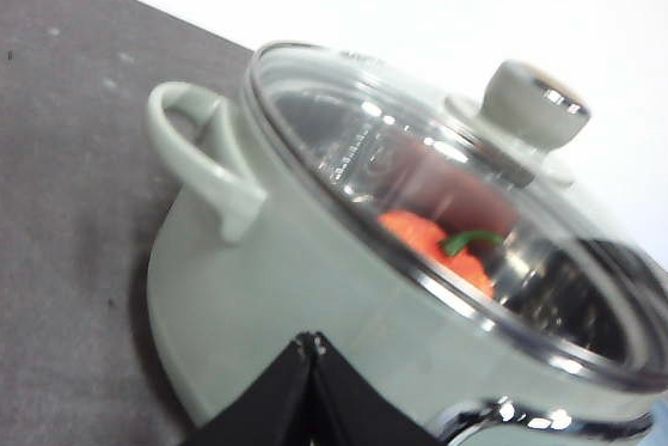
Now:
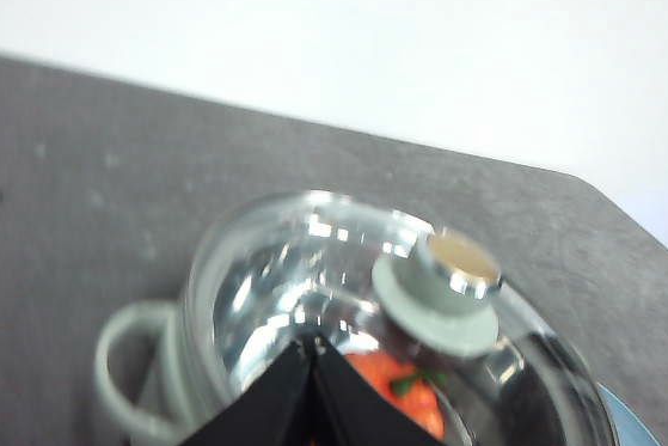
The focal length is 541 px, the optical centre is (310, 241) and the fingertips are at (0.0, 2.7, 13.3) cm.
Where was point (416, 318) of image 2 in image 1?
[500, 136]
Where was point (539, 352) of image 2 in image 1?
[588, 253]
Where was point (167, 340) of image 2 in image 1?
[222, 119]
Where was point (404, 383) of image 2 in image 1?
[455, 242]
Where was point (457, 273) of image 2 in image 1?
[553, 89]
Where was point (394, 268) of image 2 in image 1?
[471, 103]
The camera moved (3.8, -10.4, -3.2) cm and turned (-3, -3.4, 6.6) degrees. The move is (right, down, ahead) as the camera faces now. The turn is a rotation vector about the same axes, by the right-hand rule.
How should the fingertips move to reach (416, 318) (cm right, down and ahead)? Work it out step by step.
Same point in image 1: (500, 136)
Lens distortion: small
Corrected for the turn = (500, 136) rotated by (3, 3.4, -6.6) degrees = (524, 80)
Shift in y = 80 - 318 = -238 px
Pixels from centre = 80 - 241 = -161 px
Depth = (focal length × move down - pixels from centre × move ahead) / shift = (541 × (-10.4) - (-161) × (-3.2)) / (-238) = (-5626.4 - 515.2) / (-238) = -6141.6 / (-238) = 25.8 cm
Right of the camera = (x - centre x) × depth / focal length = (416 - 310) × 25.8 / 541 = 5.1 cm
Down from the camera = (y - centre y) × depth / focal length = (318 - 241) × 25.8 / 541 = 3.7 cm
Offset = (right, down, depth) - fingertips = (5.1, 3.7, 25.8) - (0.0, 2.7, 13.3) = (5.1, 1.0, 12.5) cm
Would closing now pinch that exact spot? no
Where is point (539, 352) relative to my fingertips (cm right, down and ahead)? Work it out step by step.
Same point in image 1: (588, 253)
Lens distortion: small
Corrected for the turn = (588, 253) rotated by (3, 3.4, -6.6) degrees = (628, 190)
Shift in y = 190 - 352 = -162 px
Pixels from centre = 190 - 241 = -51 px
Depth = (focal length × move down - pixels from centre × move ahead) / shift = (541 × (-10.4) - (-51) × (-3.2)) / (-162) = (-5626.4 - 163.2) / (-162) = -5789.6 / (-162) = 35.7 cm
Right of the camera = (x - centre x) × depth / focal length = (539 - 310) × 35.7 / 541 = 15.1 cm
Down from the camera = (y - centre y) × depth / focal length = (352 - 241) × 35.7 / 541 = 7.3 cm
Offset = (right, down, depth) - fingertips = (15.1, 7.3, 35.7) - (0.0, 2.7, 13.3) = (15.1, 4.6, 22.4) cm
Would closing now pinch that exact spot? no
